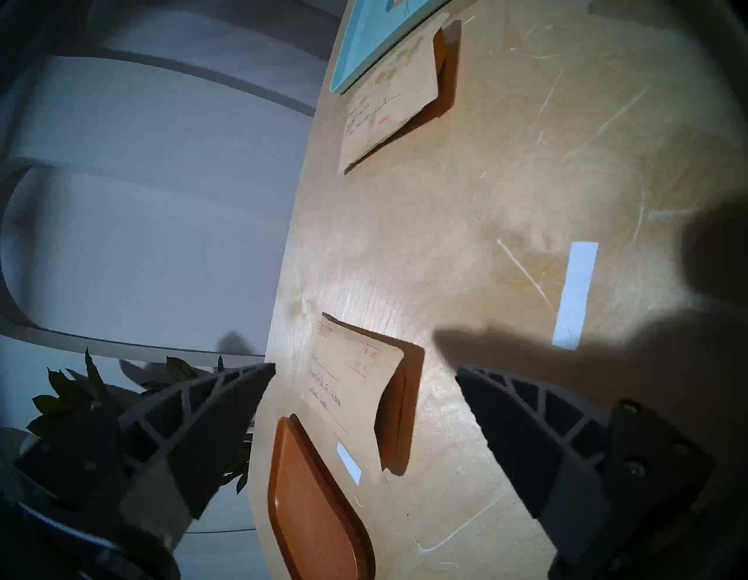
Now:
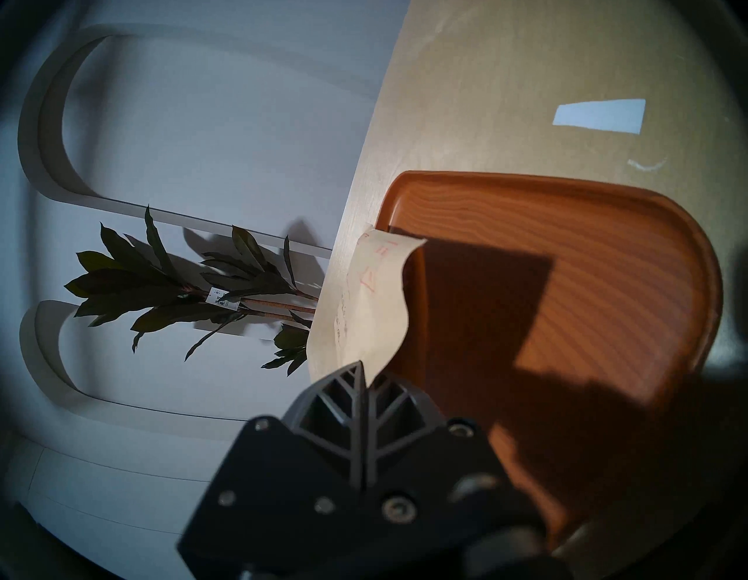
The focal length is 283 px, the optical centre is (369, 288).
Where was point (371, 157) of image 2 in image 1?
[272, 359]
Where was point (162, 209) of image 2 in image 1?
[99, 338]
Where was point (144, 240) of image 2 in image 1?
[84, 374]
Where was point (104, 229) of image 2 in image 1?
[51, 373]
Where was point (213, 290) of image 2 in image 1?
hidden
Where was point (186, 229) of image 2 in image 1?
[123, 361]
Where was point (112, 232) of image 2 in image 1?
[58, 374]
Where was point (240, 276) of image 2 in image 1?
hidden
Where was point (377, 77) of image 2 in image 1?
[289, 205]
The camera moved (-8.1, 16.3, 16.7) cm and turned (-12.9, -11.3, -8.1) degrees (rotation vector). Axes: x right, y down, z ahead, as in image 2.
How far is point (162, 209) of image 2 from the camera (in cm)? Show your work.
In image 1: (99, 338)
Lens distortion: too large to triangulate
Estimated depth ≈ 125.5 cm
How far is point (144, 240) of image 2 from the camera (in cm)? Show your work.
In image 1: (84, 374)
Lens distortion: too large to triangulate
Estimated depth ≈ 111.2 cm
